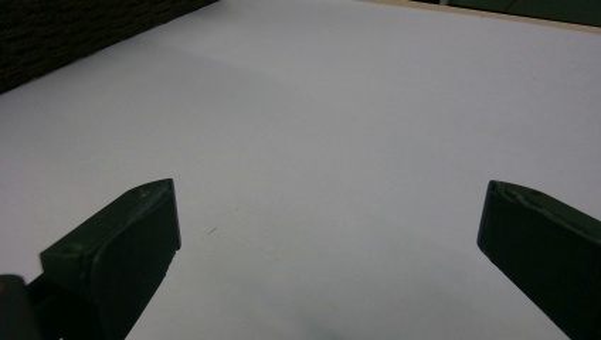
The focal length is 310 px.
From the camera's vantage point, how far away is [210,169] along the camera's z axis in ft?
0.69

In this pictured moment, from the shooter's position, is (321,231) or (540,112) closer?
(321,231)

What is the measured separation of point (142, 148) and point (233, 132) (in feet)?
0.22

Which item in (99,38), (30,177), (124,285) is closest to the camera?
(124,285)

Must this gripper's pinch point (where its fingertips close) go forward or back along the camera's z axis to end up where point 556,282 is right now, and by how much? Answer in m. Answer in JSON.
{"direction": "back", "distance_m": 0.045}

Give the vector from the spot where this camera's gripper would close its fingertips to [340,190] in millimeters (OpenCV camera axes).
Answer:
(17, 7, 80)

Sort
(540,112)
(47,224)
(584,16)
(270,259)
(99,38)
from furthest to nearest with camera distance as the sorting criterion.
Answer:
(584,16), (99,38), (540,112), (47,224), (270,259)

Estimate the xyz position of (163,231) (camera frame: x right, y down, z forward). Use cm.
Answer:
(-3.5, 1.6, 7.9)

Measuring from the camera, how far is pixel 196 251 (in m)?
0.17

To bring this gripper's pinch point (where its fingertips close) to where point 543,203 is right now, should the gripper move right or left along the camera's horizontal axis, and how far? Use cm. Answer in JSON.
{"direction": "right", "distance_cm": 4.9}

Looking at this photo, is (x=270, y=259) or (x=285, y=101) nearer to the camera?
(x=270, y=259)

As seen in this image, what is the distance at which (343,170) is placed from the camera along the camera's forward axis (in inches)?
8.01

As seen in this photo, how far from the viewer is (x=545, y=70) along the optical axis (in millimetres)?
279

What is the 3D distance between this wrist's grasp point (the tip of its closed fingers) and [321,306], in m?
0.07

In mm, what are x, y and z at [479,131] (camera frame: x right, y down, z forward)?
(132, -28, 225)

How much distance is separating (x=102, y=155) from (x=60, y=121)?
7.1 centimetres

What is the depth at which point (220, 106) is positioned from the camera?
259 mm

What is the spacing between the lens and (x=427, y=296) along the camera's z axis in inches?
5.72

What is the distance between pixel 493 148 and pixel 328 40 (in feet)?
0.68

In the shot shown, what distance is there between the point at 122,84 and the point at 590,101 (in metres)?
0.41

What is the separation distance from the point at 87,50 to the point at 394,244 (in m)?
0.37

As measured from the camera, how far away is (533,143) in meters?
0.21

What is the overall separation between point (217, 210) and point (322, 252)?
0.07m

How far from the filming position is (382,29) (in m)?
0.35

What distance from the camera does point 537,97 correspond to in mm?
252

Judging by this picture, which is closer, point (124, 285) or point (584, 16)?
point (124, 285)

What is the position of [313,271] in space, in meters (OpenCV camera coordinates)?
(0.007, 0.052, 0.157)
